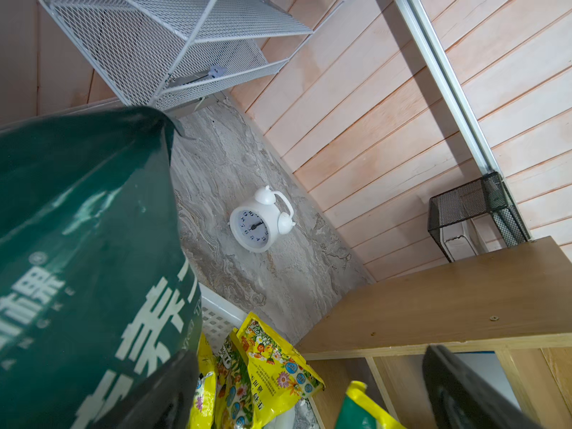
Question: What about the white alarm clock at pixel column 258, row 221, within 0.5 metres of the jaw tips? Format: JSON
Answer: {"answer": true}

